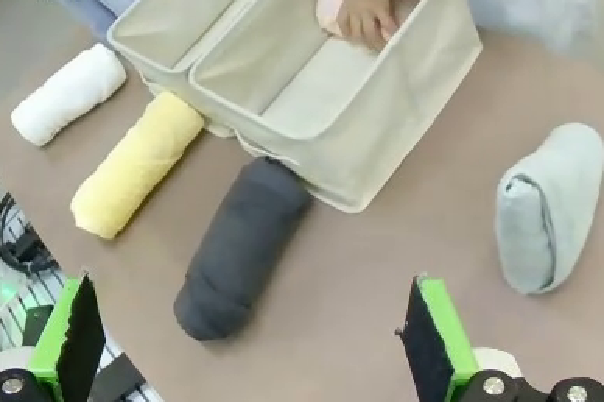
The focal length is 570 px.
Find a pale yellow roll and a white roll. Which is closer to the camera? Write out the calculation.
Pale yellow roll: pixel (153, 145), depth ~ 74.3 cm
White roll: pixel (91, 77), depth ~ 92.3 cm
Depths: 74.3 < 92.3
Answer: pale yellow roll
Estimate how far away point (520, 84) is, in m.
0.60
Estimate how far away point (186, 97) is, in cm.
72.8
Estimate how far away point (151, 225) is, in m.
0.75
